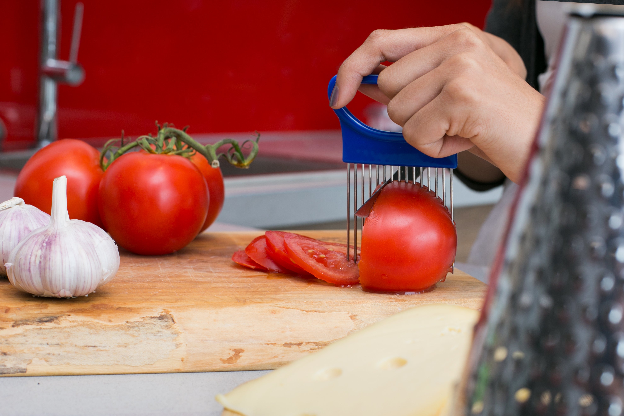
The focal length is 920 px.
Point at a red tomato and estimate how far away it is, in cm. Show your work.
Position in the image: (153, 203)
Edges: (99, 195), (206, 209)
Span in the image = sqrt((206 - 99)^2 + (209 - 195)^2) = 108 px
Physical span: about 7.4 cm
Distance from the camera = focal length * physical span / span in the image = 920 * 7.4 / 108 = 63.0 cm
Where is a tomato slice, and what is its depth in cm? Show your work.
Position in the image: (322, 259)
Edges: (284, 239), (359, 280)
Span in the image = sqrt((359 - 284)^2 + (280 - 239)^2) = 85 px
Physical span: about 5.5 cm
Distance from the camera = focal length * physical span / span in the image = 920 * 5.5 / 85 = 59.5 cm
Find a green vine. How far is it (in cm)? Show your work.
Position in the image: (181, 147)
Edges: (105, 145), (257, 149)
Span in the image = sqrt((257 - 105)^2 + (149 - 145)^2) = 152 px
Physical span: about 11.1 cm
Distance from the camera = focal length * physical span / span in the image = 920 * 11.1 / 152 = 67.2 cm
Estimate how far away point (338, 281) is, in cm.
57.7
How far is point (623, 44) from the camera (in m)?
0.31
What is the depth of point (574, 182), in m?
0.32
